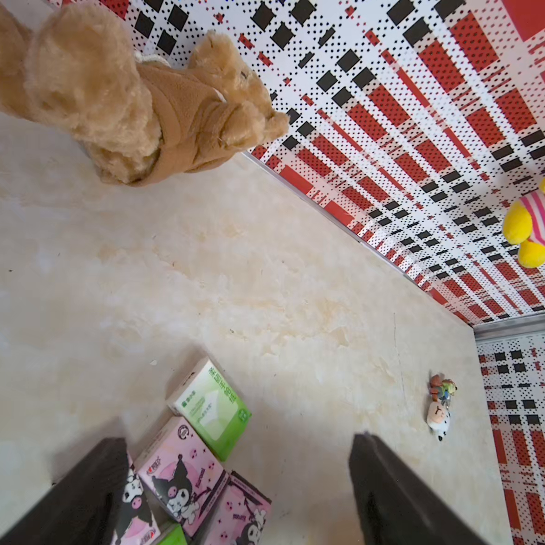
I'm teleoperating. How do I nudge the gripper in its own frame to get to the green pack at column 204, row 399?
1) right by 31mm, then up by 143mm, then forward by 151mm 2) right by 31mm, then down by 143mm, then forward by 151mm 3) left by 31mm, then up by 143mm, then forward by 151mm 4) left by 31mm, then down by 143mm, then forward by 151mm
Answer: 4) left by 31mm, then down by 143mm, then forward by 151mm
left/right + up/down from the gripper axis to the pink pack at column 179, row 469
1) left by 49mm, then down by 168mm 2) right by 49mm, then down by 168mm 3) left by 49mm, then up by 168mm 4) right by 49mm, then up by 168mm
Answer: 1) left by 49mm, then down by 168mm
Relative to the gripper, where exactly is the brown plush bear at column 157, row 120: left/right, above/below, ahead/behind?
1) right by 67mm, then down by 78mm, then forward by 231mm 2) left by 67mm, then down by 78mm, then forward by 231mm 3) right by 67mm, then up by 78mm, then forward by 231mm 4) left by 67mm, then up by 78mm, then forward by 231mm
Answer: 4) left by 67mm, then up by 78mm, then forward by 231mm
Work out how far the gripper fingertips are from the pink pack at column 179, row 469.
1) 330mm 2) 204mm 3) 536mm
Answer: 2) 204mm
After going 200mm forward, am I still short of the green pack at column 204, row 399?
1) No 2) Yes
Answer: 1) No
